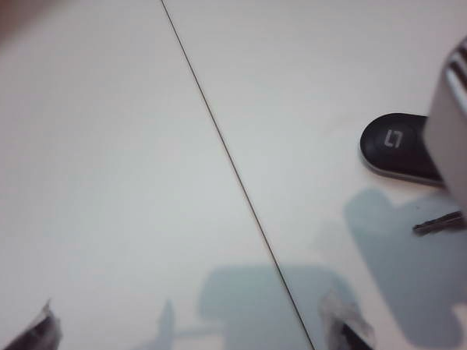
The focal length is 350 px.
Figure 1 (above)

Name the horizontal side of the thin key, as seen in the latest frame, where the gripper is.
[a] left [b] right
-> [a] left
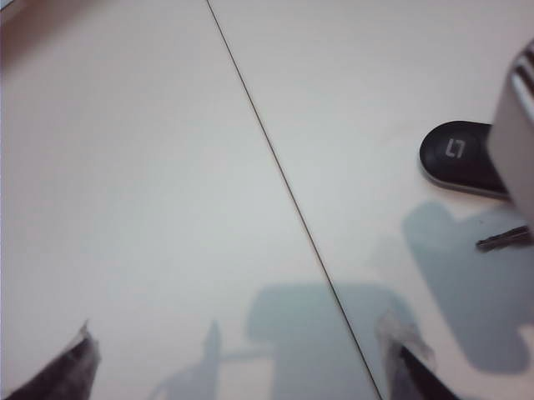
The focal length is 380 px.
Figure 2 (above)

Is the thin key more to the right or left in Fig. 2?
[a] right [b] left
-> [a] right
